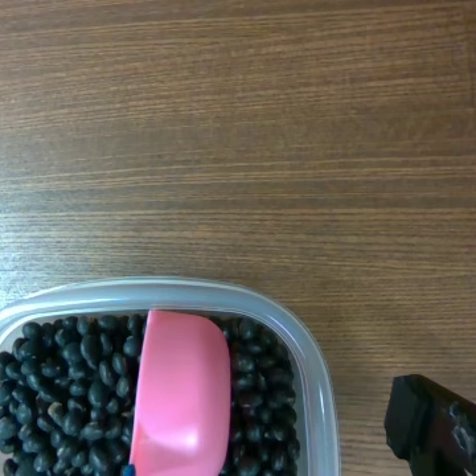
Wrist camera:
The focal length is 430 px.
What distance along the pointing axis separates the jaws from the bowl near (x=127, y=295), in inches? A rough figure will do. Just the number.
3
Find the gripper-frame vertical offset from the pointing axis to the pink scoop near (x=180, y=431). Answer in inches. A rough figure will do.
down 2
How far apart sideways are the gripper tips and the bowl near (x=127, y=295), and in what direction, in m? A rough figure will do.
left 0.03
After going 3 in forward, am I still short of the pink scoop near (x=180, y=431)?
no
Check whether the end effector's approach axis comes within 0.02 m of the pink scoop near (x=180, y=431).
no
